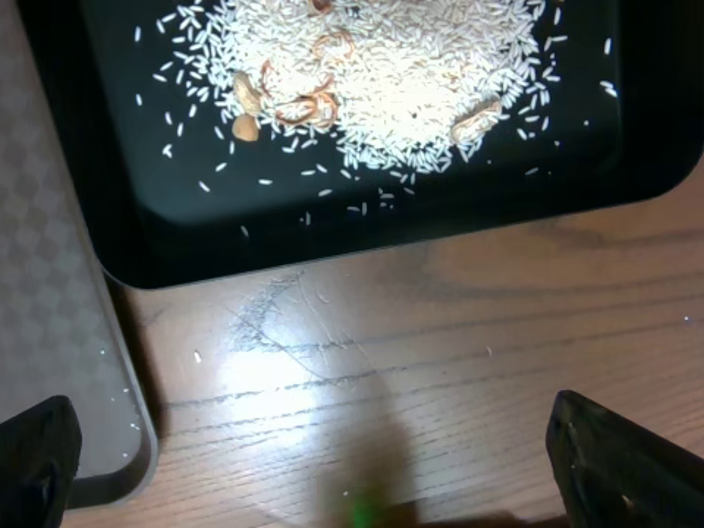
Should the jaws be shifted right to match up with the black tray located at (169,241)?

no

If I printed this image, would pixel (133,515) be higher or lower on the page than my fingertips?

lower

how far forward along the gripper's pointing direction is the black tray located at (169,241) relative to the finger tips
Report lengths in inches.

6.6

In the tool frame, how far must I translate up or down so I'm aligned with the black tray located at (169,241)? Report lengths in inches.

down 1.0

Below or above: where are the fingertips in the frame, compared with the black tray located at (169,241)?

below

